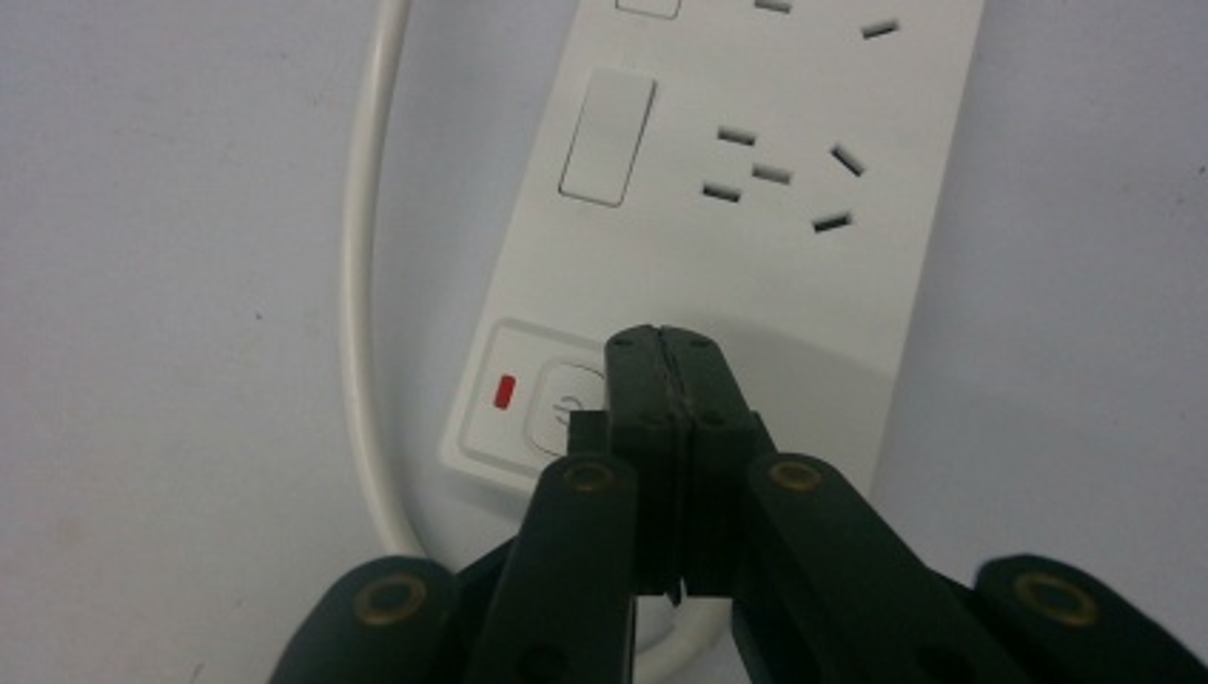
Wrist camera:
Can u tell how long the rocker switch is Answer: Measured along its longest side, the rocker switch is about 2.9 centimetres.
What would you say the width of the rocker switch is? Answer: The span of the rocker switch from edge to edge is 1.4 centimetres.
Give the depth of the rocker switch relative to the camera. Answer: The camera is separated from the rocker switch by 13.0 centimetres.
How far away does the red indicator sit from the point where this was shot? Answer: Relative to the camera, the red indicator sits at a depth of 12.4 centimetres.
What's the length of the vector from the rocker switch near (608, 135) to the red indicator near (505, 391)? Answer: The actual distance between the rocker switch and the red indicator is close to 5.8 centimetres.
